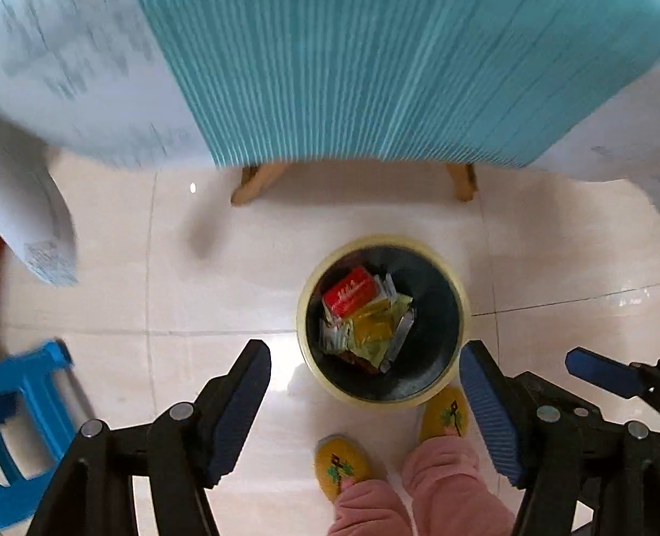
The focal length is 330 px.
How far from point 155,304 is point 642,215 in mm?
1479

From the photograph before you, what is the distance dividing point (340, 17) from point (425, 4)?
33 millimetres

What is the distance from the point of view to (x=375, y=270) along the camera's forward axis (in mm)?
606

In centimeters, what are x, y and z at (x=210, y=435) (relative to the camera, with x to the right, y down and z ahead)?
(-3.2, 4.3, 7.5)

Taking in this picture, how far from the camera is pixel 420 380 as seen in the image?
474mm

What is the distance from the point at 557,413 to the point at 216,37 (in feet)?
0.589

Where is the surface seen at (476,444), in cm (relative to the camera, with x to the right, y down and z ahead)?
(32.6, 41.0, 63.5)

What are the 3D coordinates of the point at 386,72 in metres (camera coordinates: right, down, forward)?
(0.025, -0.092, 0.136)

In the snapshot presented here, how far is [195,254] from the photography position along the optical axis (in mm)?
689

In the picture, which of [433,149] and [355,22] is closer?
[355,22]

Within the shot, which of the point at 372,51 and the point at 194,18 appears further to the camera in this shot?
the point at 372,51

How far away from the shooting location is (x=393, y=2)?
3.73 inches

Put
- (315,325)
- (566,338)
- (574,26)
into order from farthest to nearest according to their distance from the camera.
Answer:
1. (566,338)
2. (315,325)
3. (574,26)

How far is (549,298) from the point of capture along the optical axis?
69.9 cm

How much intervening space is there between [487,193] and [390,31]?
2.387 feet

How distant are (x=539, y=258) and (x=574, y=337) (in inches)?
9.33

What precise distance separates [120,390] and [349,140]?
764mm

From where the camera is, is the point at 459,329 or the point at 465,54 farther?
the point at 459,329

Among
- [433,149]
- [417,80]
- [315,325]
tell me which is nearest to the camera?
[417,80]

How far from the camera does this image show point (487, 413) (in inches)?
3.32

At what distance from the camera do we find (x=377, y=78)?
14.1 centimetres

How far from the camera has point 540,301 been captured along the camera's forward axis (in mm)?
697

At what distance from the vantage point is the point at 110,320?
658 millimetres
